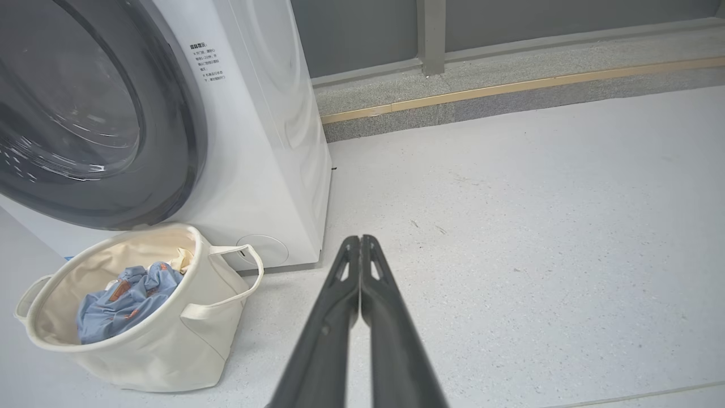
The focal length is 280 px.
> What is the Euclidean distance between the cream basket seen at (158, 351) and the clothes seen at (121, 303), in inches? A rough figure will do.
4 in
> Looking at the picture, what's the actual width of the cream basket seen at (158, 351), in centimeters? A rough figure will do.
35 cm
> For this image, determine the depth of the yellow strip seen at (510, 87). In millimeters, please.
1019 mm
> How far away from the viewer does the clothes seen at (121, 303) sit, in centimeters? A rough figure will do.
43 cm
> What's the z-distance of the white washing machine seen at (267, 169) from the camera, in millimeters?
477 mm
